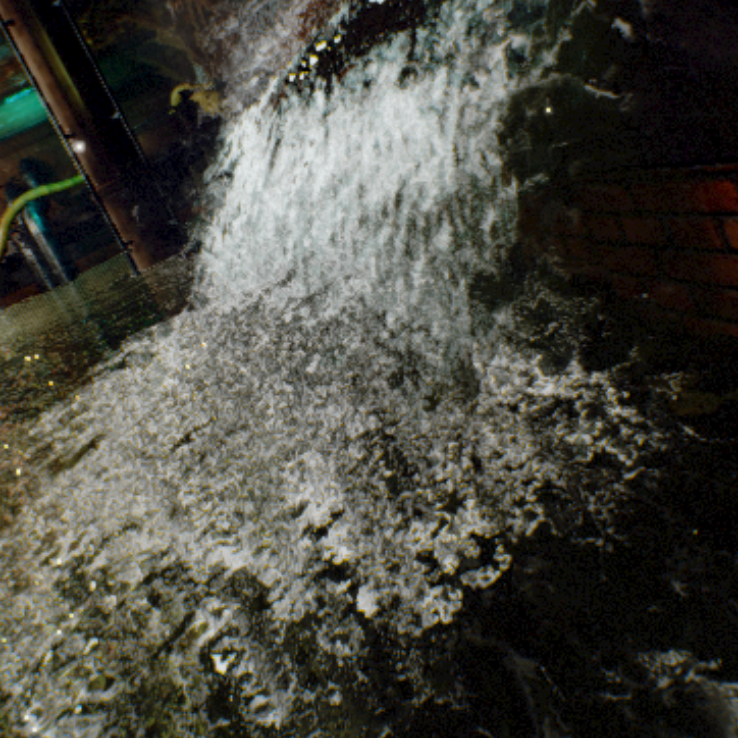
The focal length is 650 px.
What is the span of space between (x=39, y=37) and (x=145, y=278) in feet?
15.3

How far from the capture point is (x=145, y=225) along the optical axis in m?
11.4

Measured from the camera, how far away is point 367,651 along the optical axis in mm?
6848

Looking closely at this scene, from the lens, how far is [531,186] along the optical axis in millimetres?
2527

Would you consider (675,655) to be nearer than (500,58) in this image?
No

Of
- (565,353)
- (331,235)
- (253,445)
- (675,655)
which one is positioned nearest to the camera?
(565,353)

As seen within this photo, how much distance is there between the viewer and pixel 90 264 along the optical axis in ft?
82.2

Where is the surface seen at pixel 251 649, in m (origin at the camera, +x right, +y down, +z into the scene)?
(-1.38, 3.11, 8.00)

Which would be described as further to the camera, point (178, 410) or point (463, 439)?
point (178, 410)

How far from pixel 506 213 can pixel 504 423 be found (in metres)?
1.76

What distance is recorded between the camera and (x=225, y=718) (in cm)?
733

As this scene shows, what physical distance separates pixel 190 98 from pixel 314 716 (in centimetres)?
1480

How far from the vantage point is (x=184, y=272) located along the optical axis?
11.9 meters

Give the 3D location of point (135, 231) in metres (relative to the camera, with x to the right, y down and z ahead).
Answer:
(-4.31, -2.54, 11.43)

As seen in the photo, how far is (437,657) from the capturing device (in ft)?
20.3

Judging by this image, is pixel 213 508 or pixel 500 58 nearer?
pixel 500 58

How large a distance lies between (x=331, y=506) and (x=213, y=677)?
237 cm

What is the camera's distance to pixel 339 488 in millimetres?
9264

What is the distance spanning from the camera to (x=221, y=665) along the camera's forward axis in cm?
804

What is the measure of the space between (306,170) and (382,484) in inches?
194

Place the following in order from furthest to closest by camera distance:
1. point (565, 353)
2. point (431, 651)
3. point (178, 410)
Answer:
point (178, 410) > point (431, 651) > point (565, 353)

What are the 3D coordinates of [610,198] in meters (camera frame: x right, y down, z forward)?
(0.67, -0.48, 1.83)

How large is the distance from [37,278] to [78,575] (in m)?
16.0
